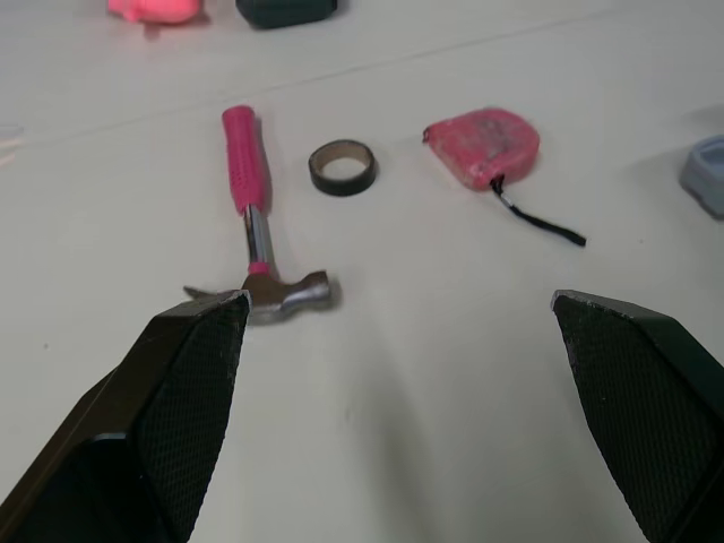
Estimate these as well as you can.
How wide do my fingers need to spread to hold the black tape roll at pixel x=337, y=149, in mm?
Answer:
about 41 millimeters
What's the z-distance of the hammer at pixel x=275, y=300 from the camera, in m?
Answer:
about 0.219 meters
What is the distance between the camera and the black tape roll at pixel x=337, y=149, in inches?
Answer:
about 11.5 inches
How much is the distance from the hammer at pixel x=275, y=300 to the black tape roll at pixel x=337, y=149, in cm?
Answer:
about 12.2 centimeters
